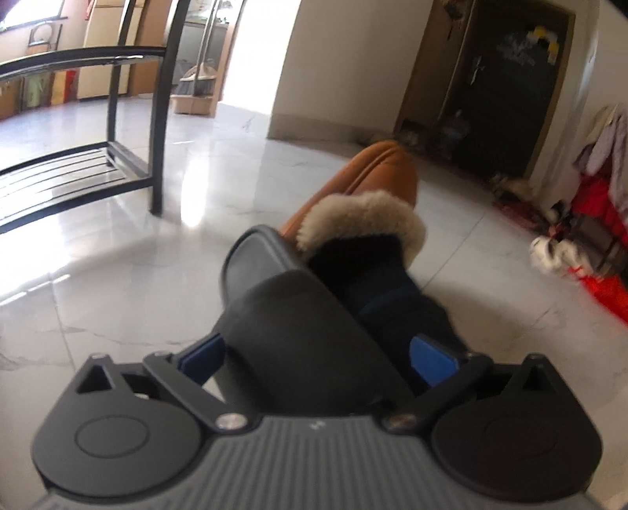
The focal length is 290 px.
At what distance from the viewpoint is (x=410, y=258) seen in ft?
1.034

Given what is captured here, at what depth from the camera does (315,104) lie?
3.562 ft

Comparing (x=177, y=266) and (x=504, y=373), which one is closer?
(x=504, y=373)

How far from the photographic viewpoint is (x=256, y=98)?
38.19 inches

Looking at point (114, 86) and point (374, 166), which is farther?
point (114, 86)

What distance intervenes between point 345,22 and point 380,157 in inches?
41.43

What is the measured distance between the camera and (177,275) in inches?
12.29

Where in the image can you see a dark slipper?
(298,334)

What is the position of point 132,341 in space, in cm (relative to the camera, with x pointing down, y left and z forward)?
(6.7, 16.8, 22.3)

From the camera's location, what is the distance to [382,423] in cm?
6.0

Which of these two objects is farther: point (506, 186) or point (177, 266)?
point (506, 186)

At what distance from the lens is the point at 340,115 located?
4.065ft

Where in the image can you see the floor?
(137, 283)

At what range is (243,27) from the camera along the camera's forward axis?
2.879 feet

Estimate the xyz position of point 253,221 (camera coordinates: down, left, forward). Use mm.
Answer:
(-77, 102, 461)

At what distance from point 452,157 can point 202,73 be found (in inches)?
84.44

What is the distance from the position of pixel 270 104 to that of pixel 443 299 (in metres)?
0.916

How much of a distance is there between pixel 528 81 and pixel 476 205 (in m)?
2.011

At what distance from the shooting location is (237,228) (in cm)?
43.0
